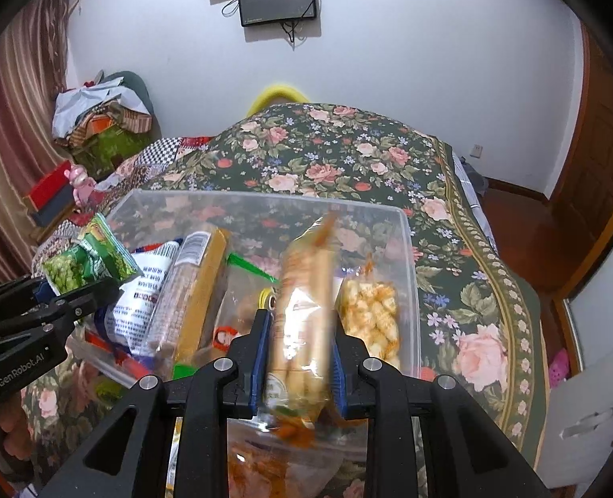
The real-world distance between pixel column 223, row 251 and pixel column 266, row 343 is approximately 0.099 m.
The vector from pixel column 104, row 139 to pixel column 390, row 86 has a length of 1.667 m.
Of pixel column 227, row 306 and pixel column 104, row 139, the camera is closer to pixel column 227, row 306.
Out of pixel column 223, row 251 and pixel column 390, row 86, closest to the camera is pixel column 223, row 251.
